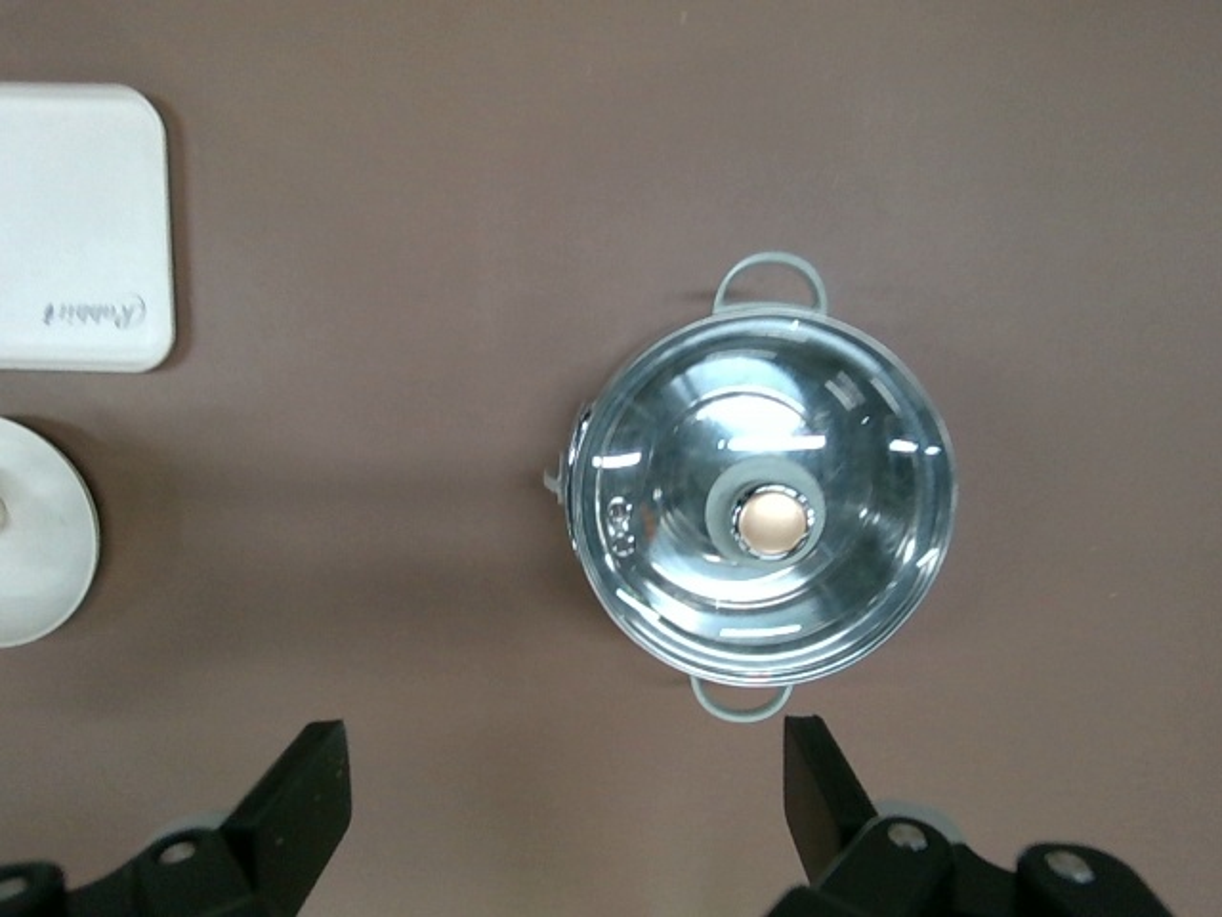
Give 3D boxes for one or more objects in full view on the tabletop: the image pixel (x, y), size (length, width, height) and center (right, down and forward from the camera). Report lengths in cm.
- pot with glass lid: [762, 495], [31.7, 24.4, 18.4], [11.1, 4.2, 50.7] cm

